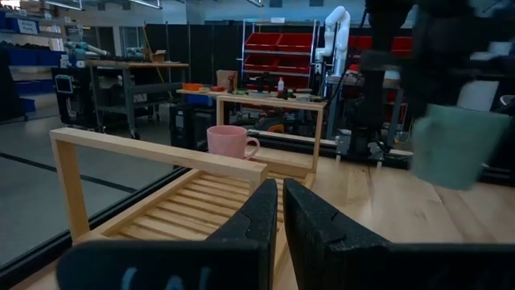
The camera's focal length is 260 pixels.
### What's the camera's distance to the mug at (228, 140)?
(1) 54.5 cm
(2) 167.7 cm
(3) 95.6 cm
(1) 54.5 cm

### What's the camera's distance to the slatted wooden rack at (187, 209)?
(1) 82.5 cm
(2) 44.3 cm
(2) 44.3 cm

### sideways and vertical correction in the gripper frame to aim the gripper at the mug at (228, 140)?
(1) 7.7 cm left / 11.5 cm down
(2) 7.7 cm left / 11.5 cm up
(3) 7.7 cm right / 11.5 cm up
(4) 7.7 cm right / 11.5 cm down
(1) 7.7 cm left / 11.5 cm down

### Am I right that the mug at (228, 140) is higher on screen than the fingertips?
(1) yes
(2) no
(1) yes

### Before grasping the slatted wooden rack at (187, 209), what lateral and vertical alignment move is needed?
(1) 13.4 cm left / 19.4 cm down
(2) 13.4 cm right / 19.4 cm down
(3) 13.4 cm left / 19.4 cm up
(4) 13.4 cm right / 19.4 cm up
(1) 13.4 cm left / 19.4 cm down

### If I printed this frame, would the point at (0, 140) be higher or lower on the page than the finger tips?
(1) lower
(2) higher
(2) higher

